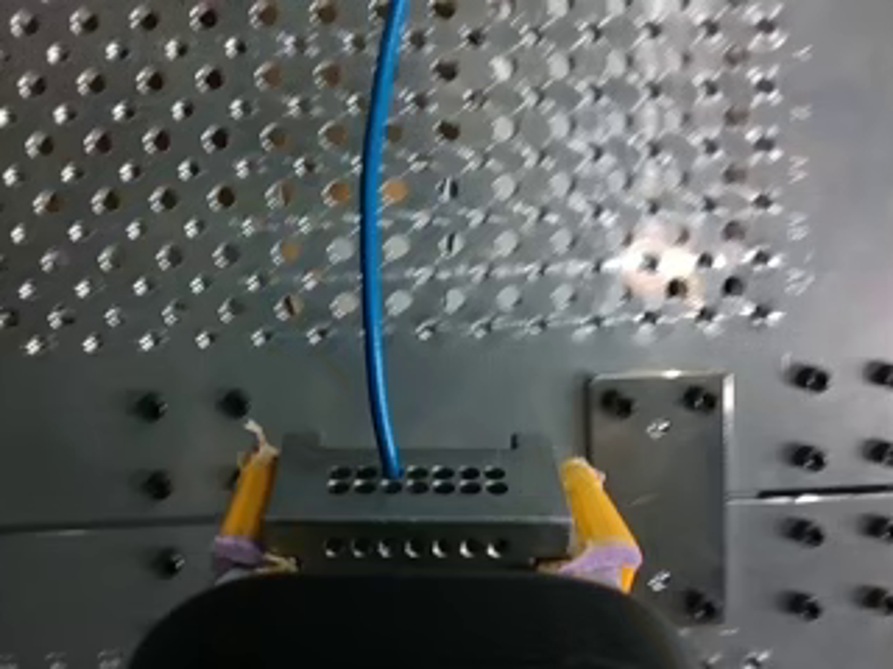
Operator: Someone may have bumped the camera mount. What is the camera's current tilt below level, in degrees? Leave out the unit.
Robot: 81
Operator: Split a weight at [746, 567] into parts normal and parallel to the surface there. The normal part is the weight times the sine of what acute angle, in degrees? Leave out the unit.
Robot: 90
